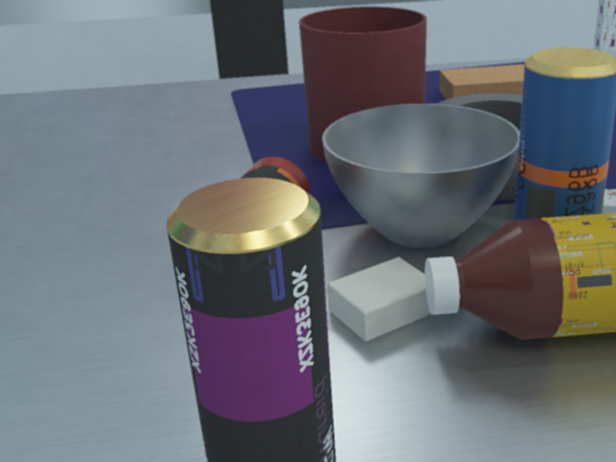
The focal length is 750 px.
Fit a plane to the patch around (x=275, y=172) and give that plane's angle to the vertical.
70 degrees

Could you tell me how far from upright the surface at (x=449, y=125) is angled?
15 degrees

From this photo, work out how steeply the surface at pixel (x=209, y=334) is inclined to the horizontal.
90 degrees

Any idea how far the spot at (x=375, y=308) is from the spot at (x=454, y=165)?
17.9 cm

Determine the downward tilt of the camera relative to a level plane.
27 degrees

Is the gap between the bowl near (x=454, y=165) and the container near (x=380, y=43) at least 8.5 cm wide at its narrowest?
no

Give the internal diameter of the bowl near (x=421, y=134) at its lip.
12.7 cm

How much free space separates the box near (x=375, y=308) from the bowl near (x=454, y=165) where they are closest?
2.4 cm

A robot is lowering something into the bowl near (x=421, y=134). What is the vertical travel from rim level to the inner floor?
6.8 cm

